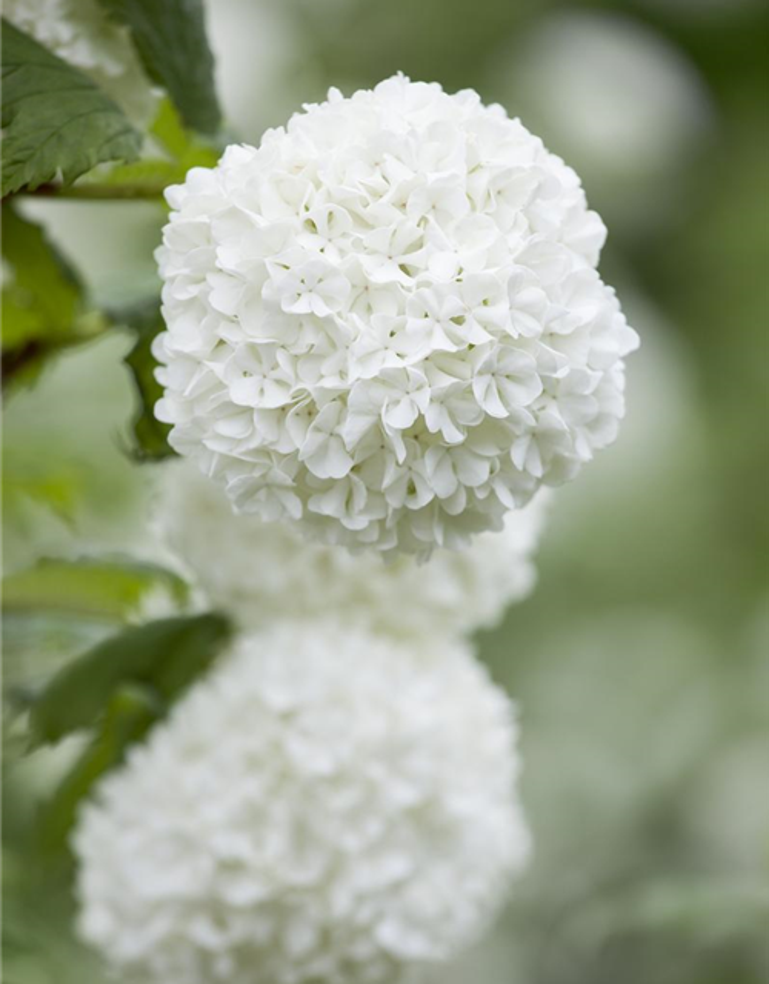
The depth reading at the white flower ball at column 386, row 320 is 27.6 cm.
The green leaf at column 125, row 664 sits 38.9 cm from the camera.
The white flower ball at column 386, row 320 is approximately 6.6 cm in width.
